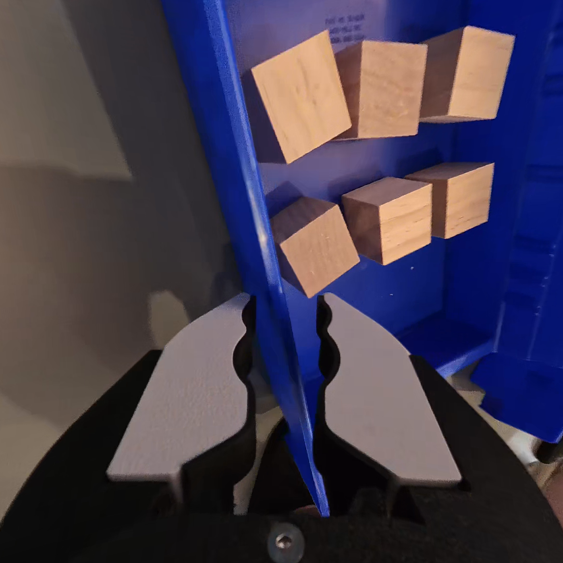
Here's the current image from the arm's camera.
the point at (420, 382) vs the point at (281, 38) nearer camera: The point at (420, 382)
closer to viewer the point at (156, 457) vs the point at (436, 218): The point at (156, 457)
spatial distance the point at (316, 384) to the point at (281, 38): 0.223m
